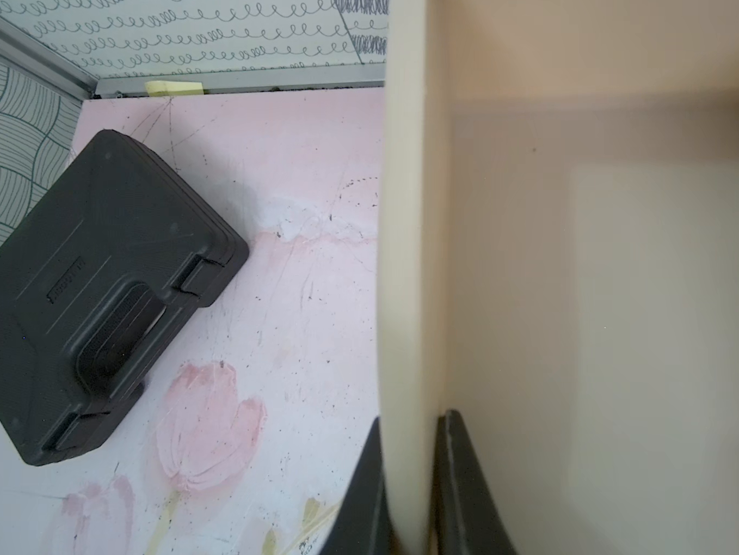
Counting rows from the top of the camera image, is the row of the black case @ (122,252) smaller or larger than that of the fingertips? The row number is smaller for the black case @ (122,252).
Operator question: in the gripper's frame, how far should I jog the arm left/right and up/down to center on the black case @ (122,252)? Shift 25.9 centimeters left and 7.5 centimeters down.
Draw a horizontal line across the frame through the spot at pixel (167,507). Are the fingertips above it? Yes.
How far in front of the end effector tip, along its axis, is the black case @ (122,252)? Around 21.9 centimeters to go.
